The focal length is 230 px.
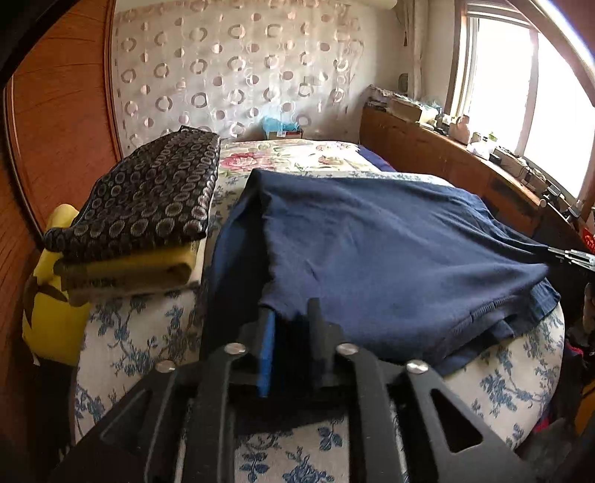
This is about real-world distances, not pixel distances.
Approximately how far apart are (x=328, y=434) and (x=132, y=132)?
2244mm

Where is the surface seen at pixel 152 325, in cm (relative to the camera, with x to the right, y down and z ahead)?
(-11.9, 6.3, 16.3)

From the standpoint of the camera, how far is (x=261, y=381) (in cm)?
6.6

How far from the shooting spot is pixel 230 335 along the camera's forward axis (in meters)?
0.152

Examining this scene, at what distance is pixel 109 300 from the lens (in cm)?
17.2

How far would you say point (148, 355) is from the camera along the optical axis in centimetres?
14.4

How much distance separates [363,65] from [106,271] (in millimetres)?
2407

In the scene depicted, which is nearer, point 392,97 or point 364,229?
point 364,229

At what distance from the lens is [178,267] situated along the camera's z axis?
17.5 cm

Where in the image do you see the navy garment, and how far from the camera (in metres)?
[379,253], 0.227 metres

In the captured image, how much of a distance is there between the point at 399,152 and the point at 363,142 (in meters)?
0.541

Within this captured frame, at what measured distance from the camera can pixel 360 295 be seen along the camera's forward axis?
183 mm

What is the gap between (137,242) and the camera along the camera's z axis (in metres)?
0.157

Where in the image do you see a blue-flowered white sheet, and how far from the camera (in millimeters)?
[141, 334], 155 millimeters

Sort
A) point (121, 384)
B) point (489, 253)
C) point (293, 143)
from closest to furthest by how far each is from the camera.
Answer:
point (121, 384) < point (489, 253) < point (293, 143)

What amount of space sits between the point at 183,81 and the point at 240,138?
74.3 centimetres

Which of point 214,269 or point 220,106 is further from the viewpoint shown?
point 220,106

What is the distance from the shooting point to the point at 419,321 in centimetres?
15.7

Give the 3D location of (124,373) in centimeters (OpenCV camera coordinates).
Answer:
(-13.2, 9.7, 12.7)
